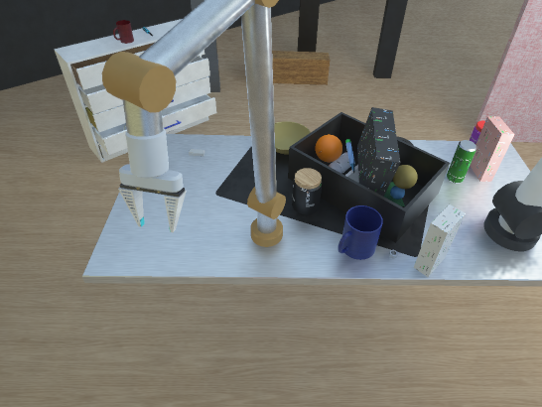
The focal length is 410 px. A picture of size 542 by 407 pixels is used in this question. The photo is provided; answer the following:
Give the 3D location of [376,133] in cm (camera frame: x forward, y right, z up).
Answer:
(105.9, 28.1, 18.6)

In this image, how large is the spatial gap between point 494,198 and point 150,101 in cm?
93.1

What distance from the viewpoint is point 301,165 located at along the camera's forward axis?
117.6 centimetres

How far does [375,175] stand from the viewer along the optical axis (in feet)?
3.43

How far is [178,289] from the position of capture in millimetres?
1824

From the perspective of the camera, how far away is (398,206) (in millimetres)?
1001

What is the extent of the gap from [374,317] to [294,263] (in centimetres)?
85.1

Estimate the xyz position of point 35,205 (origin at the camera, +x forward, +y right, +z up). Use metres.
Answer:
(2.177, -1.200, -0.008)

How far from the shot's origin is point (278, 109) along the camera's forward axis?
2.84m

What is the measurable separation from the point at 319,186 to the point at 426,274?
1.142ft

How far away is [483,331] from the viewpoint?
167.2 centimetres

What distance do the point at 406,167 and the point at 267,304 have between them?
0.95 metres

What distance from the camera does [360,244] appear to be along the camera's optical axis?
996mm

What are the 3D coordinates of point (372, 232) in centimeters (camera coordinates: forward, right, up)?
(96.6, 24.3, -6.9)

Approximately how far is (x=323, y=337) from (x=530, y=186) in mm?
1001

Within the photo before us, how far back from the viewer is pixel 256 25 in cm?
64.9

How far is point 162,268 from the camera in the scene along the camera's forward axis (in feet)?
3.36
